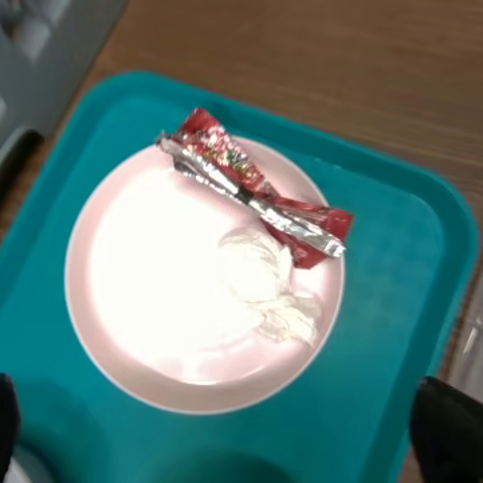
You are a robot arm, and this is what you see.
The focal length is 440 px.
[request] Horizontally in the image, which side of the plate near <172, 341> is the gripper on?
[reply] Right.
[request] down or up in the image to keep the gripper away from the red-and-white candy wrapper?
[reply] Down.
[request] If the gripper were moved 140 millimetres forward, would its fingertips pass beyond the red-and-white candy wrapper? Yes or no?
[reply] No.
